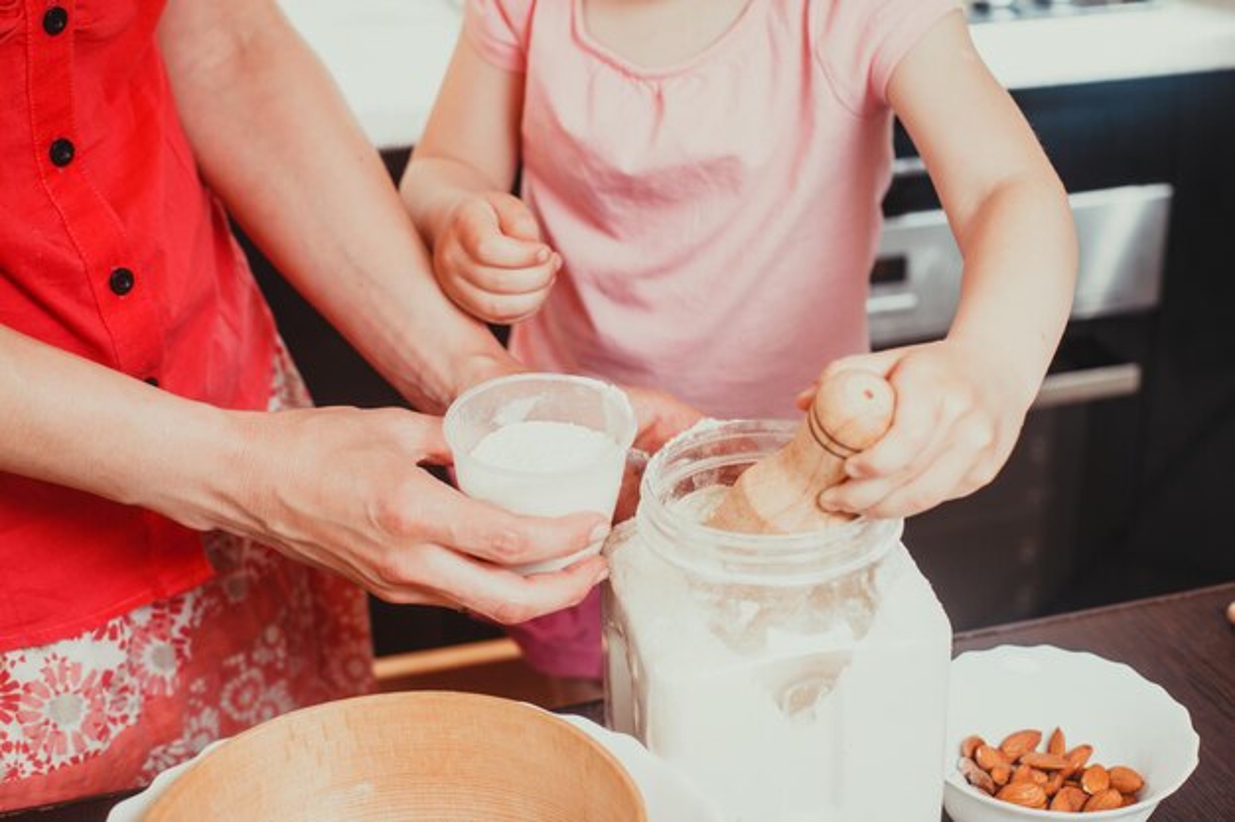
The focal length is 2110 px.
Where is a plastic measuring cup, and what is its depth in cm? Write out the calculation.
Position in the image: (533, 479)
Endpoints: (446, 416), (620, 474)
Size in pixels = √((620 − 446)² + (474 − 416)²) = 183 px
True size ≈ 7.8 cm
Depth = focal length × true size ÷ size in pixels = 2110 × 7.8 ÷ 183 = 89.9 cm
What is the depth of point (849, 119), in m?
1.116
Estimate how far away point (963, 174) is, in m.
1.014
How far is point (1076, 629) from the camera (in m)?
0.976
